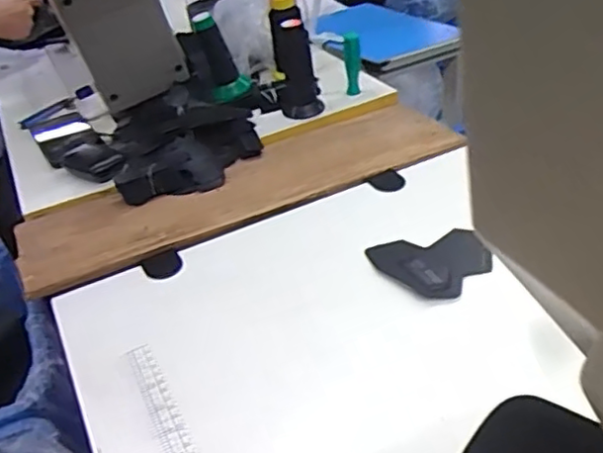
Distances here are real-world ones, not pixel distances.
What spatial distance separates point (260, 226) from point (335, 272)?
120 millimetres

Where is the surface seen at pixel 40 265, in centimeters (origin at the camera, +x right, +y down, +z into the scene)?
(-27.7, 4.1, 67.0)

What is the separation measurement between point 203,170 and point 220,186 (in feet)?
0.147

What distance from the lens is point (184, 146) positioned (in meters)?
0.846

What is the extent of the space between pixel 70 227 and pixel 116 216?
53 millimetres

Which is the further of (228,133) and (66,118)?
(66,118)

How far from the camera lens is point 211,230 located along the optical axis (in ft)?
2.317

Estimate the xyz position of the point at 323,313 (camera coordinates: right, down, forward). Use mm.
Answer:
(21, 82, 600)

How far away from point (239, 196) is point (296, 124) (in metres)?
0.196

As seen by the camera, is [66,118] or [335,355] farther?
[66,118]

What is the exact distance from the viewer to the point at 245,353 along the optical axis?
1.888 ft

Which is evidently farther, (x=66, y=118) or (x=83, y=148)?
(x=66, y=118)

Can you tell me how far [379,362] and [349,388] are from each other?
35 mm

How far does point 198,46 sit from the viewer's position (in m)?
1.027

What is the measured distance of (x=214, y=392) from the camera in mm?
551

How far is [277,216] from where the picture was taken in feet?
2.375

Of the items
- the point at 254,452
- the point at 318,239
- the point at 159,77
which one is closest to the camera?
the point at 254,452

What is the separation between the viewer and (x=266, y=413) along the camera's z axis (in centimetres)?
53.9

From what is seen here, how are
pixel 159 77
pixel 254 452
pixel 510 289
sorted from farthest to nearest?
pixel 159 77, pixel 510 289, pixel 254 452

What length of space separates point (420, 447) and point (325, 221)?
283 millimetres

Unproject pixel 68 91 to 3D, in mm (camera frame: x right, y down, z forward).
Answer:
(-403, -234, 1094)

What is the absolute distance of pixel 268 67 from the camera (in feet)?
3.488

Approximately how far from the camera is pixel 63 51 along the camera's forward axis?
130.0 centimetres
